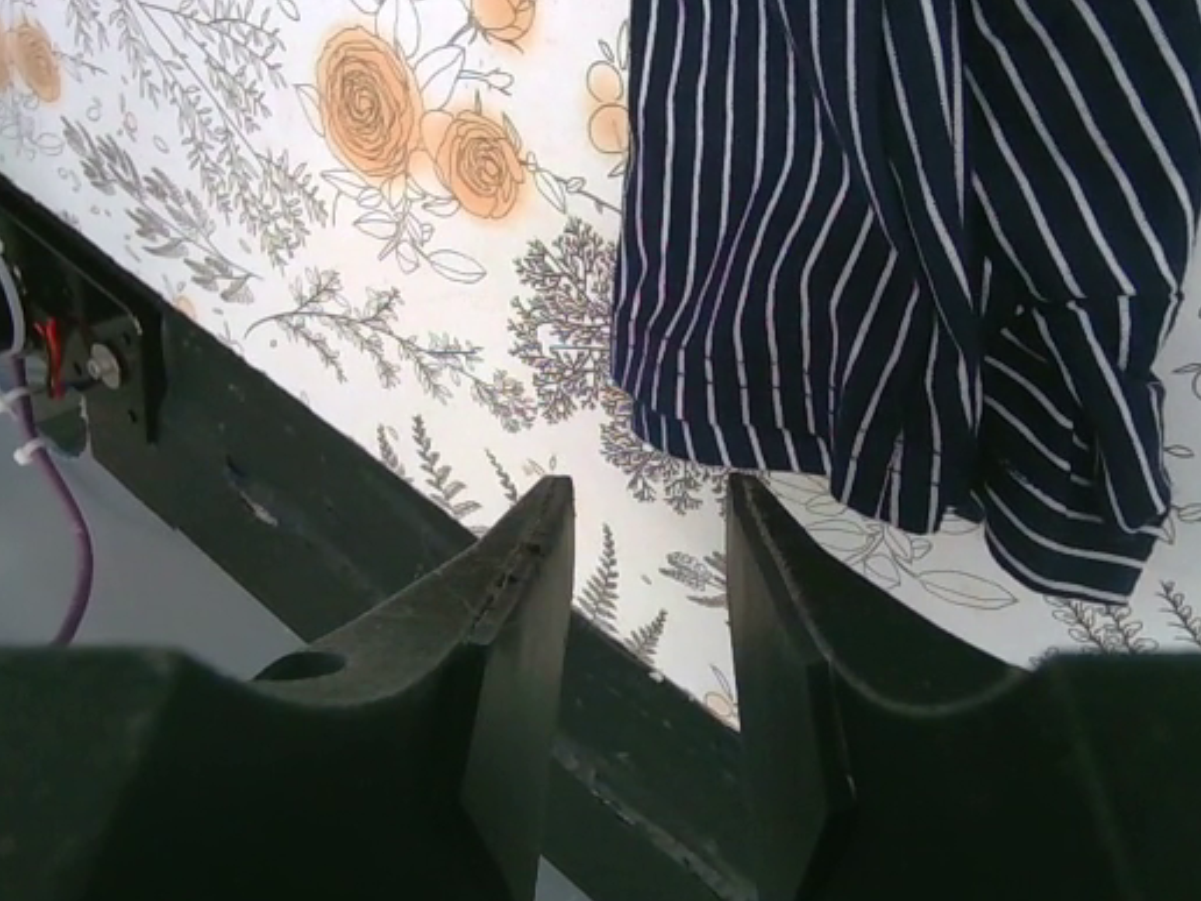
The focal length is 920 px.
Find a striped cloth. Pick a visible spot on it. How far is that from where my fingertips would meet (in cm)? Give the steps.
Where the fingertips would meet: pixel (648, 496), depth ≈ 14.9 cm
Striped cloth: pixel (922, 24), depth ≈ 12.9 cm
Ahead = object depth - fingertip depth = 12.9 - 14.9 = -2.0 cm
Right of the fingertips ≈ 3.9 cm
Down from the fingertips ≈ -6.9 cm
Total distance = sqrt(ahead^2 + right^2 + down^2) = sqrt((-2.0)^2 + 3.9^2 + (-6.9)^2) = 8.2 cm
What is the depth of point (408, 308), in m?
0.264
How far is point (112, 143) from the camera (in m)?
0.321
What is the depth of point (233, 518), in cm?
37.4
